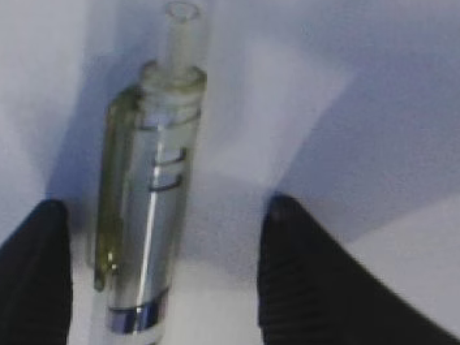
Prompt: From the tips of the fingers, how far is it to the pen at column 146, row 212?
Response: about 1.2 centimeters

